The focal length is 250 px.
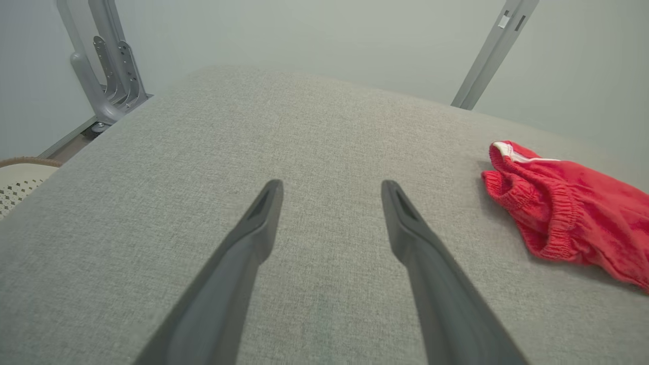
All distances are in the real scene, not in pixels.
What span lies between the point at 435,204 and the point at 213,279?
213 millimetres

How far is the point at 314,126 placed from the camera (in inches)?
11.51

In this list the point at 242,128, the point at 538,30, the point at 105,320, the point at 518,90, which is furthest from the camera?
the point at 518,90

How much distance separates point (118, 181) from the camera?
0.671 feet

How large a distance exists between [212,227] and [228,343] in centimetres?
13.7

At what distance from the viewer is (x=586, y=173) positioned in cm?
22.3

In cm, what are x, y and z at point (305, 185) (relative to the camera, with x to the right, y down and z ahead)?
(-1.8, 1.1, 22.4)

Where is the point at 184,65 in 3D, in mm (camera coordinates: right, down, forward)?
(-423, -323, 723)

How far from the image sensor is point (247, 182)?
0.22m

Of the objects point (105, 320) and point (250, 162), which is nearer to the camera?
point (105, 320)

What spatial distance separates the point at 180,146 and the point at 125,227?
0.308ft

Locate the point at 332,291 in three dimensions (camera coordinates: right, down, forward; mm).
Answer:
(5, 81, 165)

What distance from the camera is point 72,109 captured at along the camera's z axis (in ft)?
1.95

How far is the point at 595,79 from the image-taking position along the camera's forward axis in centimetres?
62.7

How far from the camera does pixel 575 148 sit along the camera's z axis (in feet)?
1.24

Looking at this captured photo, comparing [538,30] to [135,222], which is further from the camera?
[538,30]

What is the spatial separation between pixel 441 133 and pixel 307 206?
0.22 metres

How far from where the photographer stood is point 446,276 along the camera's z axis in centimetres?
6.4

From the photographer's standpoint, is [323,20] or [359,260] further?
[323,20]

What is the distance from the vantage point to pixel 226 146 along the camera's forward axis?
248mm

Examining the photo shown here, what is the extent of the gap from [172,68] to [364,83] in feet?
1.91

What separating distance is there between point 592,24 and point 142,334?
0.96 m

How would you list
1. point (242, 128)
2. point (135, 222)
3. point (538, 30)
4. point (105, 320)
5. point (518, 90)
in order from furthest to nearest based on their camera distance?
point (518, 90) > point (538, 30) > point (242, 128) > point (135, 222) > point (105, 320)
